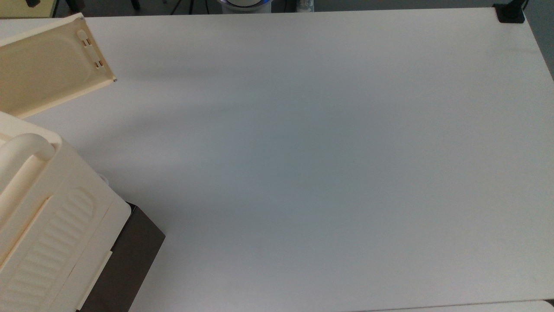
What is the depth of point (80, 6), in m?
0.584
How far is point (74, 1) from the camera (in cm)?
58.0
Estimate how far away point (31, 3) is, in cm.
59.8
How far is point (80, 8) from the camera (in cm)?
59.7
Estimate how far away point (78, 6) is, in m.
0.585
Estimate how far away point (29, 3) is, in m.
0.595
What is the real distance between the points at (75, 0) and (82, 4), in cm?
1.2
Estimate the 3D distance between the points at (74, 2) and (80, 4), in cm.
0.8
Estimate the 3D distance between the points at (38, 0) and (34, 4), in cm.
1.0
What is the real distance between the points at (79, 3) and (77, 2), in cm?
0.3
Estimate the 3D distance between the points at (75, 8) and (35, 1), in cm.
7.7
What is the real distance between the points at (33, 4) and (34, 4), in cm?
0.3
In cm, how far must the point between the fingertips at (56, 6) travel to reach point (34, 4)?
3.5
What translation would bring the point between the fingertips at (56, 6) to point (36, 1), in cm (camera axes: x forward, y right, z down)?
0.4, -3.4, -0.9
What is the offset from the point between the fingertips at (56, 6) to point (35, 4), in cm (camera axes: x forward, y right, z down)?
0.3, -3.5, -0.5
